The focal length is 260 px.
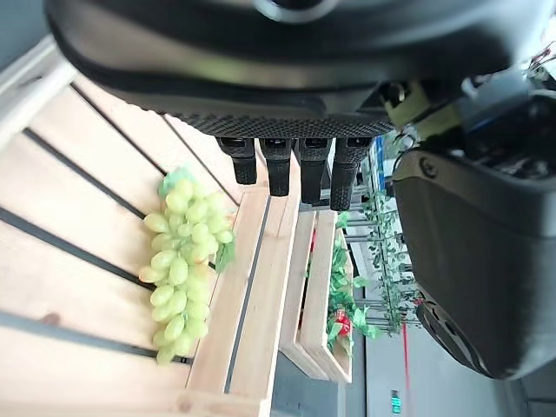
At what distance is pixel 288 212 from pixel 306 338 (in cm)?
31.5

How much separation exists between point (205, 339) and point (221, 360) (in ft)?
0.136

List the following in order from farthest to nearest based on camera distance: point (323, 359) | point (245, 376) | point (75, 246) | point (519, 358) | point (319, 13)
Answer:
point (323, 359) → point (245, 376) → point (75, 246) → point (519, 358) → point (319, 13)

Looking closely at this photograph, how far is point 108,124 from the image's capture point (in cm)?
27.0

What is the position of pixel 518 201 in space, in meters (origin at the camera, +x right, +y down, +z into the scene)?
(0.040, -0.003, 0.046)

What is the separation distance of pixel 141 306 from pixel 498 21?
0.342 metres

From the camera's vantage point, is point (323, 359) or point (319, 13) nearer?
point (319, 13)

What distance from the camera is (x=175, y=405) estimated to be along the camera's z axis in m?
0.330

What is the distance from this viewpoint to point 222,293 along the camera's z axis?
42.1 centimetres

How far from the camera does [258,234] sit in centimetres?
46.4

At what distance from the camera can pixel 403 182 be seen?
2.76 inches

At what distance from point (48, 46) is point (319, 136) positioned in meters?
0.289

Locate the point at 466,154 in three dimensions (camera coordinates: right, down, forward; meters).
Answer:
(0.035, -0.013, 0.052)

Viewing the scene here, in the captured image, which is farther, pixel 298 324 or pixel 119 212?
pixel 298 324

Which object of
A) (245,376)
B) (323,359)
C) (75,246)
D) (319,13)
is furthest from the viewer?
(323,359)

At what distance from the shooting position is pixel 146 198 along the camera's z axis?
30.3 centimetres

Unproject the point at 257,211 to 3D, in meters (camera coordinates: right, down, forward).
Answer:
(-0.062, -0.012, 0.493)

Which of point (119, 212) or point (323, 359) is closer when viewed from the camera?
point (119, 212)

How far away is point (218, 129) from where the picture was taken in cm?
8.7

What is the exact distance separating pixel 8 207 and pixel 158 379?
0.236m

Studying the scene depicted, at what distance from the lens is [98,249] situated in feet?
0.842

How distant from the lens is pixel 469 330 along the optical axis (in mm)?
70
